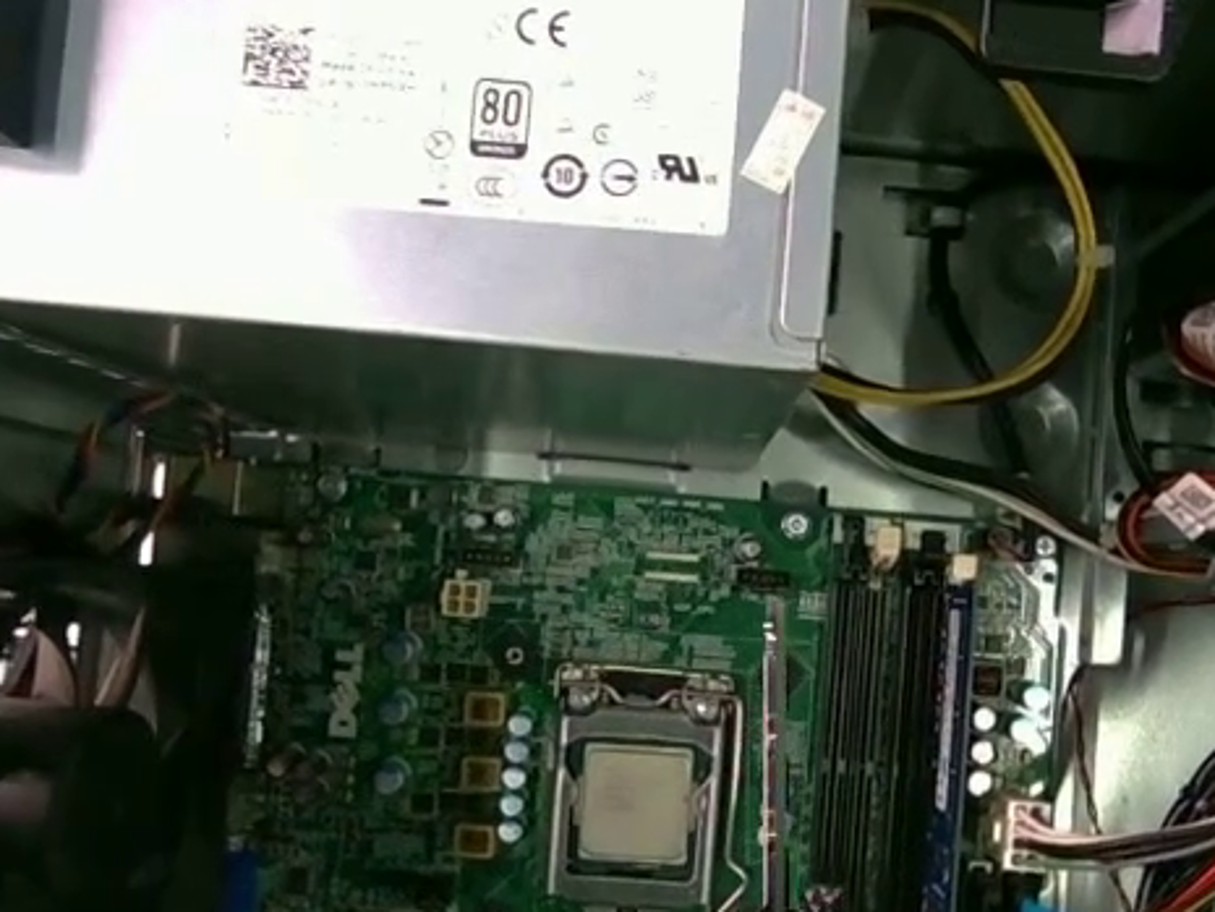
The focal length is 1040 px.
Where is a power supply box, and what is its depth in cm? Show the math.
Location: (388, 173)
Edges: (52, 132), (831, 191)
Size in pixels = sqrt((831 - 52)^2 + (191 - 132)^2) = 781 px
Real size ≈ 11.7 cm
Distance = focal length * real size / size in pixels = 1040 * 11.7 / 781 = 15.6 cm
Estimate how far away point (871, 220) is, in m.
0.314
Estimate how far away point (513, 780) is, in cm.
28.5
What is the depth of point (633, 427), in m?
0.235
